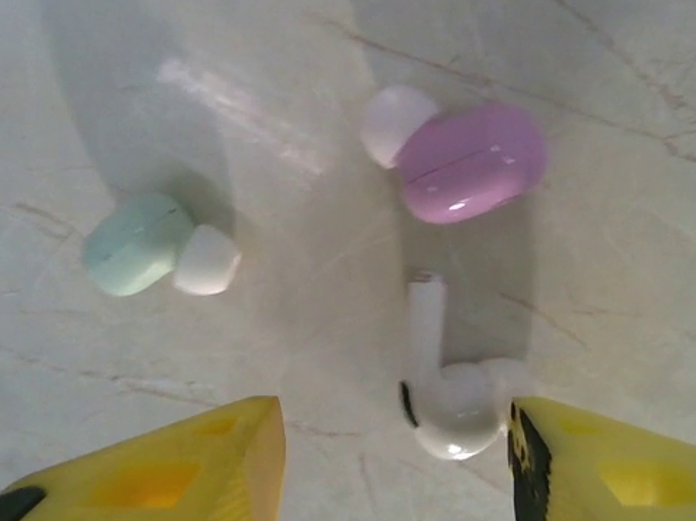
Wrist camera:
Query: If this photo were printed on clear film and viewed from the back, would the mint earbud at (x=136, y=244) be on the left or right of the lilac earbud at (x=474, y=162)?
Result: right
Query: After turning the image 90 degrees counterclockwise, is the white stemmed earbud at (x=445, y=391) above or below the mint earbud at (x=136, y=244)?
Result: above
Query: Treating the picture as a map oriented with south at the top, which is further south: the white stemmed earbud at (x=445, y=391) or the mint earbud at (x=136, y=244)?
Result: the mint earbud
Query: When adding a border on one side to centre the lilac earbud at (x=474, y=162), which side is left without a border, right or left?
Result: left
